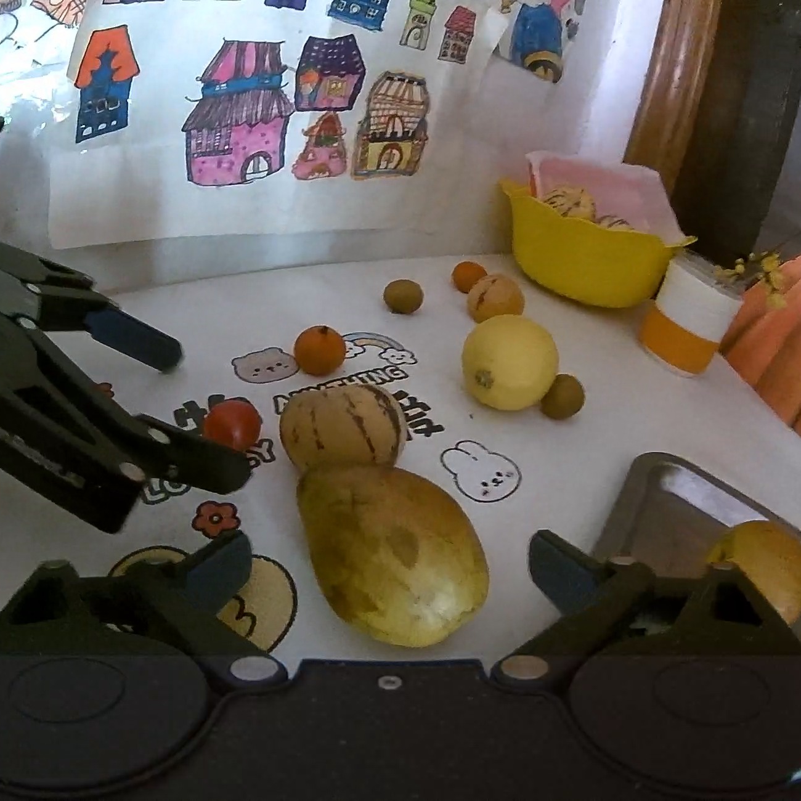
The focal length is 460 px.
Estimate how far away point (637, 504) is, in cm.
20.7
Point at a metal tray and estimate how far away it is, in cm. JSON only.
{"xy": [670, 510], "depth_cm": 22.3}
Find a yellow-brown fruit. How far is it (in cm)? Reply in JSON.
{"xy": [496, 296], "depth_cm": 33.7}
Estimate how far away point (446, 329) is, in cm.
33.3
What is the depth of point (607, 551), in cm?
17.6
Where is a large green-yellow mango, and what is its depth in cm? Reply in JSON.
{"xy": [397, 557], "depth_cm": 12.0}
